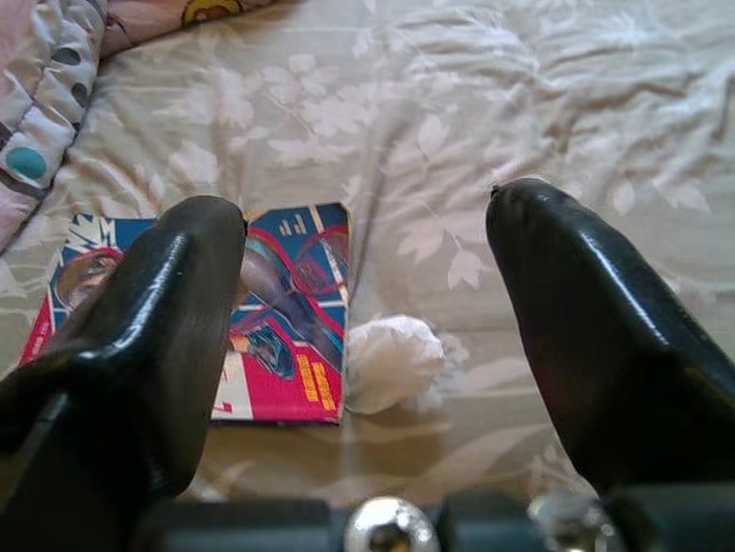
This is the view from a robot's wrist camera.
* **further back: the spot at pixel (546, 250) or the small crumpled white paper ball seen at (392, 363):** The small crumpled white paper ball seen at (392, 363)
